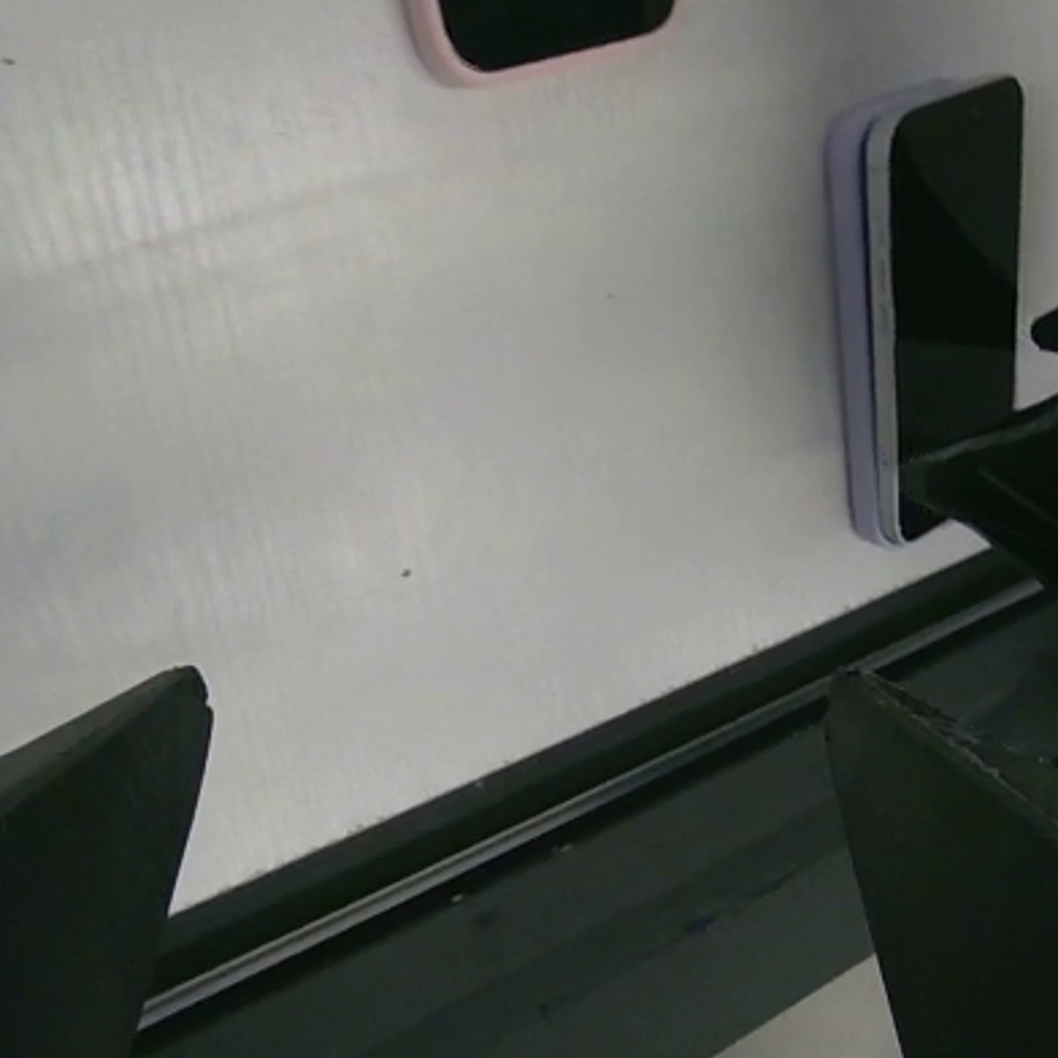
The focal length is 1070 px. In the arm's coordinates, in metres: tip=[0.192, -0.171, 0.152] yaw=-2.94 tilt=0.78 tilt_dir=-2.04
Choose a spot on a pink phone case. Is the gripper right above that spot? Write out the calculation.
Pink phone case: pixel (445, 63)
Spot straight below the gripper: (227, 493)
Gap right in the image ≈ 0.057 m
Gap up in the image ≈ 0.100 m
Image right, in the arm's axes = (cos(yaw), sin(yaw)) = (cos(-2.94), sin(-2.94)) = (-0.980, -0.200)
Image up, in the arm's axes = (-sin(yaw), cos(yaw)) = (0.200, -0.980)
Move = gap right * image right + gap up * image up = 0.057 * (-0.980, -0.200) + 0.100 * (0.200, -0.980) = (-0.036, -0.109) m
New position = tip + move = (0.192, -0.171) + (-0.036, -0.109) = (0.156, -0.280) m
Length of the move = sqrt((-0.036)^2 + (-0.109)^2) = 0.115 m
Lined up (within 0.02 m)? 0.115 >= 0.02, so no
